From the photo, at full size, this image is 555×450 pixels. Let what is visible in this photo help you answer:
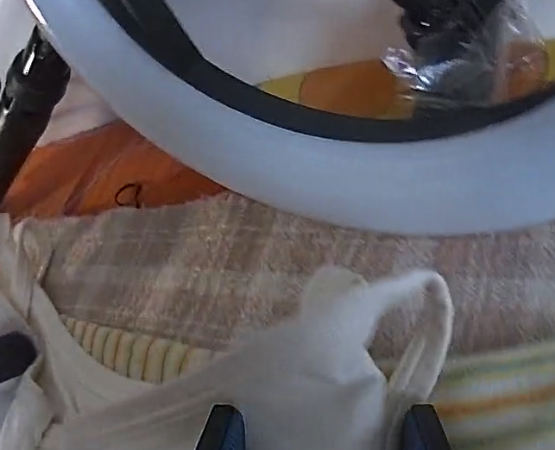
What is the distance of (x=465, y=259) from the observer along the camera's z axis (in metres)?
0.137

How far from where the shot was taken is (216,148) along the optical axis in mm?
173

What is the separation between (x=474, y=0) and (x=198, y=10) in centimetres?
12.5

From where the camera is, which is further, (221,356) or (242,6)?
(242,6)

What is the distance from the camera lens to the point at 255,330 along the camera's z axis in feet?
0.522

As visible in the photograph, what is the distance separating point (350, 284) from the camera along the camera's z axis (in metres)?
0.136

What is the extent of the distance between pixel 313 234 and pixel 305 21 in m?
0.102

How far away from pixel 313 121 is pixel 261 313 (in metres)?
0.062

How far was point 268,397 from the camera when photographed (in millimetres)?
131

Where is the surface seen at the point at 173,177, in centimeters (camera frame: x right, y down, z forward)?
(-4.8, -2.3, 24.3)

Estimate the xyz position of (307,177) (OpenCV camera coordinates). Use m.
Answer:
(0.009, -0.014, 0.159)

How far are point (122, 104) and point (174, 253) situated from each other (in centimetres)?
6.0

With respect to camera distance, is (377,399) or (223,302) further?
(223,302)

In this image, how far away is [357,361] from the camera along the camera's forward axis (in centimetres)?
12.3

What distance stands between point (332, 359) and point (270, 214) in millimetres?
72

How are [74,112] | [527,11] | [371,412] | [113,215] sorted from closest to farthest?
[371,412], [527,11], [113,215], [74,112]

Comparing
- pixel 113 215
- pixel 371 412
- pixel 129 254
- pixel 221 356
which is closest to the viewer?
pixel 371 412

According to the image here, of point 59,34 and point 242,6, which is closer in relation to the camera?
point 59,34

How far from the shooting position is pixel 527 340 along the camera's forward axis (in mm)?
114

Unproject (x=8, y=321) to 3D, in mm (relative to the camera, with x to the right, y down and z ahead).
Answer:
(-123, 40, 215)

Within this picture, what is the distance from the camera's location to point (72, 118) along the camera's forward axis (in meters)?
0.331

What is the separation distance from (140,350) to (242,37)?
0.476 feet

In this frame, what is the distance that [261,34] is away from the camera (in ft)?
0.756
